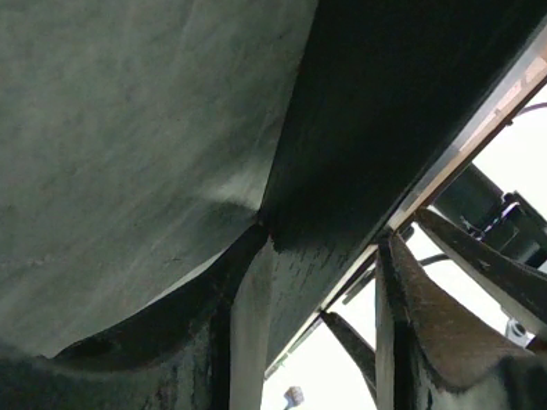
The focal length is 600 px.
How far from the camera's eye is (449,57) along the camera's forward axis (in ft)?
0.215

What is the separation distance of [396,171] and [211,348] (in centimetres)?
3.6

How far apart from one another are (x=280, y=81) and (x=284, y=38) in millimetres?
11

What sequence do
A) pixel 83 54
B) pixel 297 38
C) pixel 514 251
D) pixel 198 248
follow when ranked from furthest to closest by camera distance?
pixel 514 251 > pixel 198 248 > pixel 297 38 > pixel 83 54

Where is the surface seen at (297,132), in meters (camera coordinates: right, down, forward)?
(0.004, -0.013, 0.105)

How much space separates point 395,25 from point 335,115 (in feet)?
0.078

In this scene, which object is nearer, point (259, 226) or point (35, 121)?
point (35, 121)

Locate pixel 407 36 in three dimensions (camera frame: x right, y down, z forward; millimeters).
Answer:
(16, -20, 69)

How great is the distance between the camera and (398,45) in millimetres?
71

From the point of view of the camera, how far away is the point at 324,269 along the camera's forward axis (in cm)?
13.3

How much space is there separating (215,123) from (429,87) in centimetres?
3.0

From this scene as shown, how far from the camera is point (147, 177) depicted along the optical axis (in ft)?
0.264

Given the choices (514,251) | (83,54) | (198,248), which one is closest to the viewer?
(83,54)

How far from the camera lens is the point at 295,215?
0.422ft

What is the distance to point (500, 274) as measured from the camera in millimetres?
196

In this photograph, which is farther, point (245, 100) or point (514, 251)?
point (514, 251)

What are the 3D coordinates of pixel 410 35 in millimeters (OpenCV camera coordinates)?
(16, -20, 68)

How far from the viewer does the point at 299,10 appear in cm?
7.5

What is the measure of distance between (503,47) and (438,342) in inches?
1.53

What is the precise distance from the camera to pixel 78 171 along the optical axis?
2.57 inches

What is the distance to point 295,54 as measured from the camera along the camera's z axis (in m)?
0.085

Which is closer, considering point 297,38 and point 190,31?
point 190,31

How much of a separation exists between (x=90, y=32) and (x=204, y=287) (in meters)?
0.061
